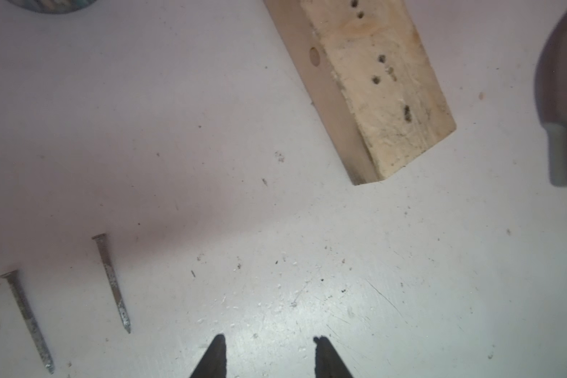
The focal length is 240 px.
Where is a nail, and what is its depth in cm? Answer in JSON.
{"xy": [11, 275], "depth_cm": 15.2}
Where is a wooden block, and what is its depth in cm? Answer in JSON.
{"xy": [352, 42], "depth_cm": 17.0}
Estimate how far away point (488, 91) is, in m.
0.250
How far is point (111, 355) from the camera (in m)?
0.168
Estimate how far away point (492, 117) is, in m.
0.251
